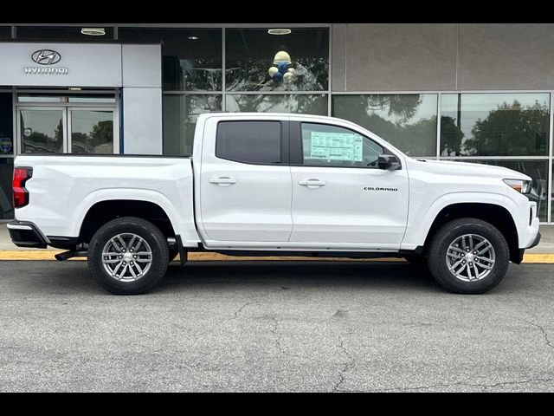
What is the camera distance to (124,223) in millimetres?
6246

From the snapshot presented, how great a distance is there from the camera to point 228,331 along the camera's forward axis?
16.6 ft

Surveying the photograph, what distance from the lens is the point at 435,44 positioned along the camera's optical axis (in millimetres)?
12016

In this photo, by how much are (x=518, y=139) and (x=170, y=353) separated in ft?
32.9

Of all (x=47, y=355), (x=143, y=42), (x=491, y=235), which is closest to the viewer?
(x=47, y=355)

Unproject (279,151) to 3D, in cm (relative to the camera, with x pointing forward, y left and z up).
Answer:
(645, -2, 65)

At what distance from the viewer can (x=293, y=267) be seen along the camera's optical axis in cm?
817

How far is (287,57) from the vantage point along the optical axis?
40.4ft

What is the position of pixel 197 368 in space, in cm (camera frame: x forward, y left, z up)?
(412, 58, -117)

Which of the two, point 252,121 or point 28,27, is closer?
point 252,121

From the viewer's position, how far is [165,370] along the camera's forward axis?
13.4ft

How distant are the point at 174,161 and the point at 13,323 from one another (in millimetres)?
2330

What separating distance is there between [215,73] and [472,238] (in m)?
7.88

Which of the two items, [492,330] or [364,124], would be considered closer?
[492,330]

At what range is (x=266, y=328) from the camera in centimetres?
516

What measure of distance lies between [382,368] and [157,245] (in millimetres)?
3057

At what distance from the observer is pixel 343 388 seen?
3.76 metres

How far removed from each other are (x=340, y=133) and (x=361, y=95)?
602 cm

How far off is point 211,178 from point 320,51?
7.06 m

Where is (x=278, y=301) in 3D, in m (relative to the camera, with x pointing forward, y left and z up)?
(6.18, -0.01, -1.02)

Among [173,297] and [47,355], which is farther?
[173,297]

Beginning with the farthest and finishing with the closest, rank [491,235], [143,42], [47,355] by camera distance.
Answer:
1. [143,42]
2. [491,235]
3. [47,355]

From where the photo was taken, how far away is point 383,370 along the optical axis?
13.4ft
